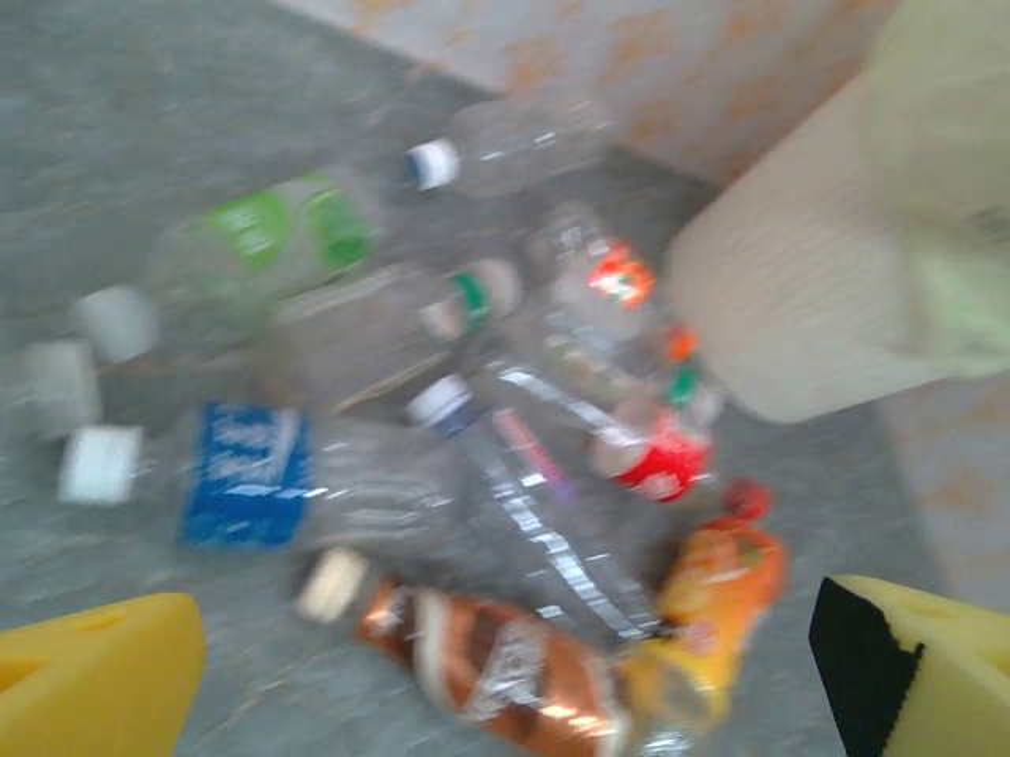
If you cropped rows off the top of the photo one at a time, which of the white-capped bottle at column 502, row 145 or the brown bottle at column 490, row 661 would disappear first?
The white-capped bottle
Would a camera move just long enough to touch the white-capped bottle at column 502, row 145 be too short to touch the brown bottle at column 490, row 661?
No
Stretching a string straight from the camera to each, which of the brown bottle at column 490, row 661 or the white-capped bottle at column 502, row 145 needs more string?
The white-capped bottle
